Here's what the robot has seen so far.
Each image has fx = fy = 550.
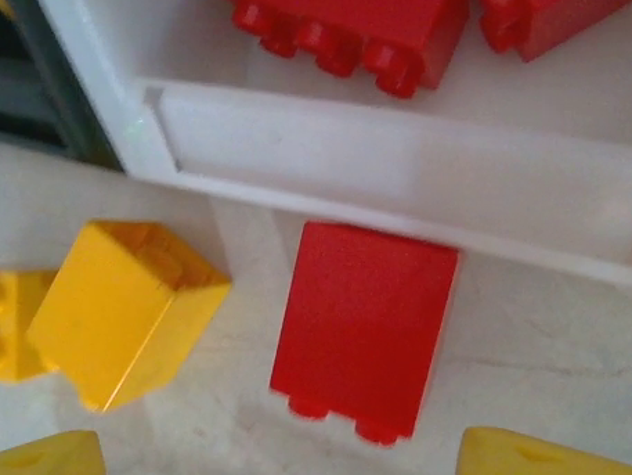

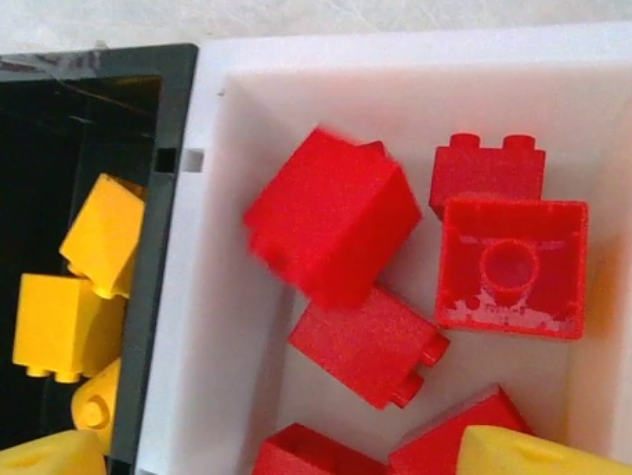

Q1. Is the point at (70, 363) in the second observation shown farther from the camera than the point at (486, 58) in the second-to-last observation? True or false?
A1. true

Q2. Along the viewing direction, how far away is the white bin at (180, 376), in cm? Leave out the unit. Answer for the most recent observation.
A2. 14.4

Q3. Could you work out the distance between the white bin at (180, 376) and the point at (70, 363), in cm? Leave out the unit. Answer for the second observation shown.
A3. 9.1

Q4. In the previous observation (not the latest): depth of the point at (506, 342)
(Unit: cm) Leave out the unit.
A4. 13.3

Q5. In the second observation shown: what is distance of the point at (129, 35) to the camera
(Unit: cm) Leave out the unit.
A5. 26.2

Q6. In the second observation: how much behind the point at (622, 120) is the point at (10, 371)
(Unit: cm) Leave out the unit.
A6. 10.0

